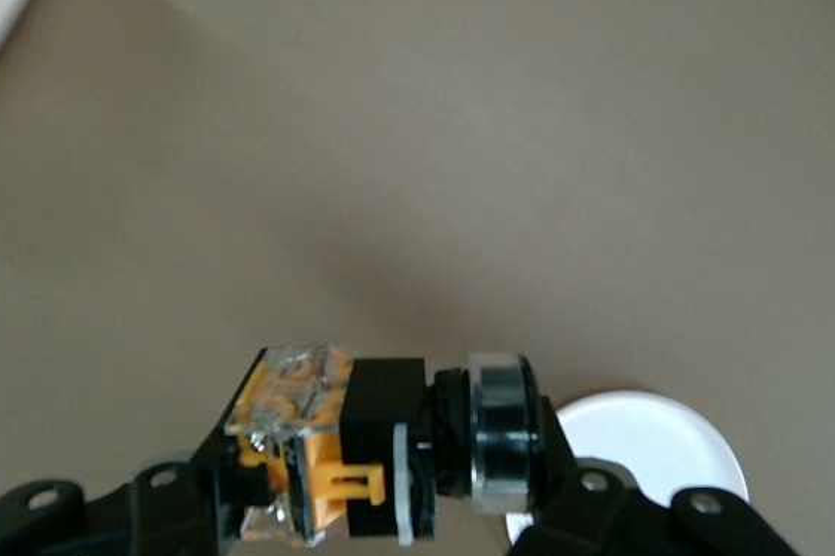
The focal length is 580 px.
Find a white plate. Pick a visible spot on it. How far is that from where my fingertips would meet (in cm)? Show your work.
Where the fingertips would meet: pixel (400, 420), depth ≈ 16.4 cm
White plate: pixel (670, 449), depth ≈ 45.3 cm
Ahead = object depth − fingertip depth = 45.3 − 16.4 = 28.9 cm
Right of the fingertips ≈ 19.5 cm
Down from the fingertips ≈ 13.0 cm
Distance = √(ahead² + right² + down²) = √(28.9² + 19.5² + 13.0²) = 37.2 cm
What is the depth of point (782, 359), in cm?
45.0
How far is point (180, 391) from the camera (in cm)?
47.0
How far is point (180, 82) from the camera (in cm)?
46.4
